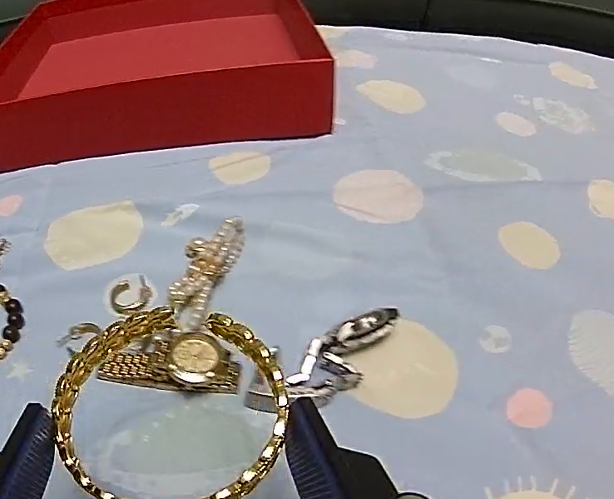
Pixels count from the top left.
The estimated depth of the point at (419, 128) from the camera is 32 cm.
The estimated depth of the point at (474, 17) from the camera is 90 cm.
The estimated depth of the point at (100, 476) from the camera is 15 cm.
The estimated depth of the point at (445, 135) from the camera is 31 cm.
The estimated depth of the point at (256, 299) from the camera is 22 cm.
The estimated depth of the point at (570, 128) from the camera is 33 cm.
